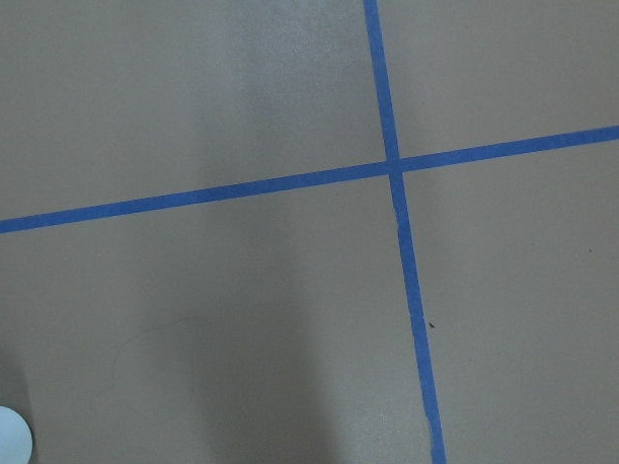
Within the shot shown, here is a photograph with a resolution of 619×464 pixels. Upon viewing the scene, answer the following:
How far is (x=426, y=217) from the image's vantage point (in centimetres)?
34.2

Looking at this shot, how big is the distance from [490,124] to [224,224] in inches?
8.27

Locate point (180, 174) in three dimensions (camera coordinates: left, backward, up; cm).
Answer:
(9.7, -35.3, 4.3)

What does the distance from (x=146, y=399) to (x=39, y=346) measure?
9.2cm

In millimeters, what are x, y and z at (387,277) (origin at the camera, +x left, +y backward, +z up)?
(-57, -342, -33)

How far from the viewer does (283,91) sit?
0.350 meters

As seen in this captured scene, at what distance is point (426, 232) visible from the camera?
0.342 metres

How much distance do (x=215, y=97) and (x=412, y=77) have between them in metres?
0.149

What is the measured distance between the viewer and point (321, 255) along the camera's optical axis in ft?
1.134

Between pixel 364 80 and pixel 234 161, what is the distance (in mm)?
114

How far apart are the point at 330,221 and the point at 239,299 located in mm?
89

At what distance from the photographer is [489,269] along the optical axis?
1.110 feet

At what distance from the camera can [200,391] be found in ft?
1.136

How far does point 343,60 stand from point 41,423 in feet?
1.165

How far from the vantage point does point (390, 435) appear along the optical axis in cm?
34.0

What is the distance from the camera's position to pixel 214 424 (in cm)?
34.6

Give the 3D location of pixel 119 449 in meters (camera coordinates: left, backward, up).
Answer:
(0.141, -0.348, -0.161)

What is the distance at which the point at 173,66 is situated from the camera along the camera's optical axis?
0.356m
